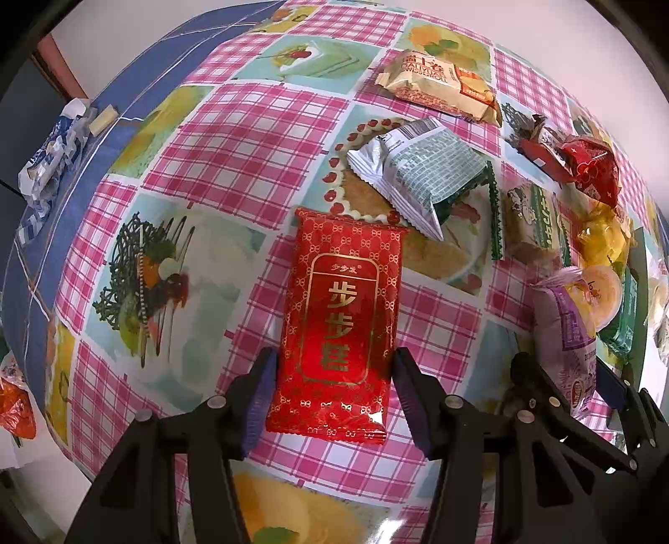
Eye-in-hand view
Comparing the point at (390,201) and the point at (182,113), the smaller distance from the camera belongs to the point at (390,201).
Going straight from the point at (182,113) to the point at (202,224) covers 0.13 m.
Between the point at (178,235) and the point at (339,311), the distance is 0.11 m.
